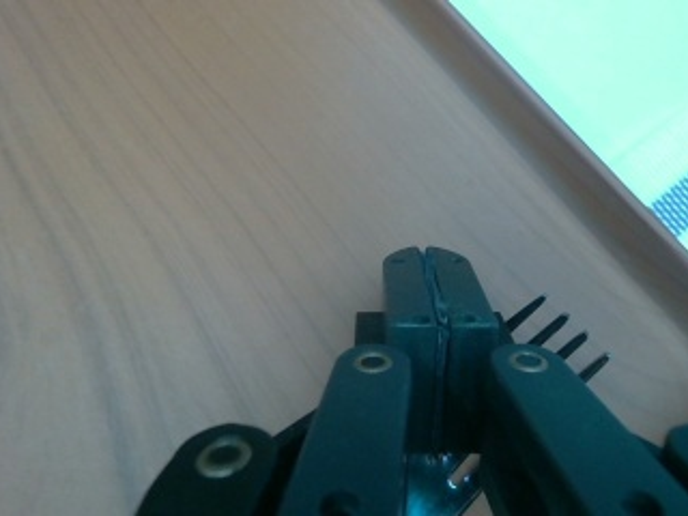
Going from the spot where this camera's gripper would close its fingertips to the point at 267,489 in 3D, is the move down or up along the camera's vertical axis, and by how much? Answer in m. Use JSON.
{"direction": "down", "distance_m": 0.019}

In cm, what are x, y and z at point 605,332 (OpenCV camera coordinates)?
(6.5, 1.9, 11.1)

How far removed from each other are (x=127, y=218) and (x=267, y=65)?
0.190 ft

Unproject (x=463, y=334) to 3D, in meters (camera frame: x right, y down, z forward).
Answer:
(0.019, 0.012, 0.073)

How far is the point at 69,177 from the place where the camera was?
5.05 inches

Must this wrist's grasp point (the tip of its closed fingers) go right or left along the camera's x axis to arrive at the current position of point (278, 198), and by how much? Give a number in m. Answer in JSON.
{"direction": "left", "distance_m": 0.035}

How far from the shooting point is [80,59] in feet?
0.458

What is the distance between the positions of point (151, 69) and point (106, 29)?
0.068 feet

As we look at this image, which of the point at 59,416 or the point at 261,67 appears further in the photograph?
the point at 261,67

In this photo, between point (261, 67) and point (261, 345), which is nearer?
point (261, 345)

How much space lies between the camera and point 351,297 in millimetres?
116

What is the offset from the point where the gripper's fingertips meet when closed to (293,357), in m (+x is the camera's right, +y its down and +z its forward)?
(-0.030, 0.017, 0.001)

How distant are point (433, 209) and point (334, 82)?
48 millimetres

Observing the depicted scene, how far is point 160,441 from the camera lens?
0.108 m

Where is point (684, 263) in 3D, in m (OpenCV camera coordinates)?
(0.083, 0.001, 0.106)

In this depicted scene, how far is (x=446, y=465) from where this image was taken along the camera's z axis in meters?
0.081

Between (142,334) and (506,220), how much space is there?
0.312ft

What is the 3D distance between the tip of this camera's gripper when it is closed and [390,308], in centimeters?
3.4

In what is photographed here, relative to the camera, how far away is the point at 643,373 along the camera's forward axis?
108 millimetres

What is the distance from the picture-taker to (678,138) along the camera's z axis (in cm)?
12.8

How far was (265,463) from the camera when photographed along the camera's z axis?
0.055 metres

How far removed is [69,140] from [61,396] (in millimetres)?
67

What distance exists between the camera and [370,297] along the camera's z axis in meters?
0.116

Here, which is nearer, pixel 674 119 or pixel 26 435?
pixel 26 435
